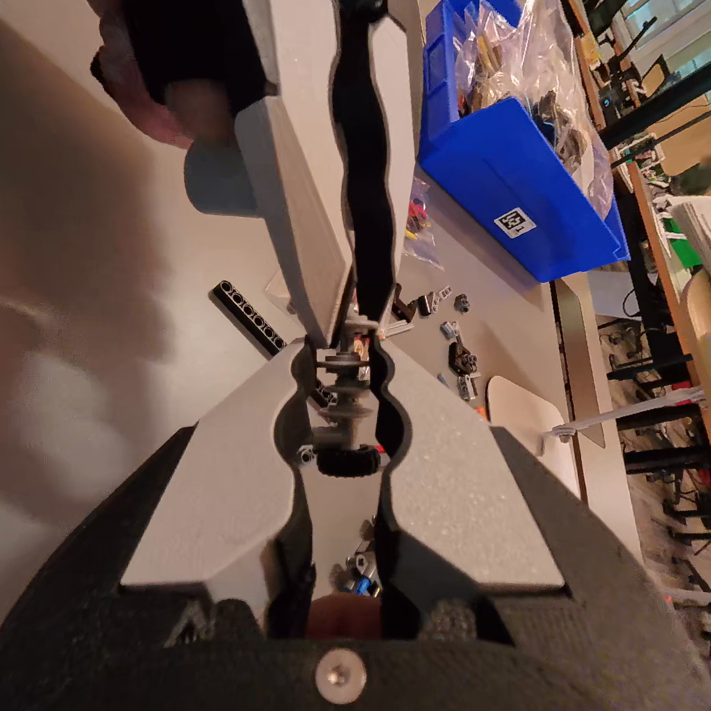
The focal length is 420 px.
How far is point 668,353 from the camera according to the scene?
164.7 cm

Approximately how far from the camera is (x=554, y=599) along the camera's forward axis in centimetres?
6.0

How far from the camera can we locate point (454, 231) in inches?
17.90

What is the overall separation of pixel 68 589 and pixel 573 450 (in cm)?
54.5

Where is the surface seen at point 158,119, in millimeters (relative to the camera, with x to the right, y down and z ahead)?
(-73, -87, 162)

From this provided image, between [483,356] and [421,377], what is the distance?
32.3 centimetres

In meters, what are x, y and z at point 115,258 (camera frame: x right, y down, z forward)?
(-0.109, -0.043, 0.194)

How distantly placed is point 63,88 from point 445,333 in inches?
11.70

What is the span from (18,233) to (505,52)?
0.477m

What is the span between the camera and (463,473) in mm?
81

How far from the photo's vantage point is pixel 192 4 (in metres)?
0.113

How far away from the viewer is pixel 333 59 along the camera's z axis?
0.119 metres

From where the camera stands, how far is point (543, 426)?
452 mm

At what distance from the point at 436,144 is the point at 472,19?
0.185 metres

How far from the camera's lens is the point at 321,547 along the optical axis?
0.721ft

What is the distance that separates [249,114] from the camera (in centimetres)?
10.6

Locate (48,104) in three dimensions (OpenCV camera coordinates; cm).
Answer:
(-13.9, -11.2, 19.6)
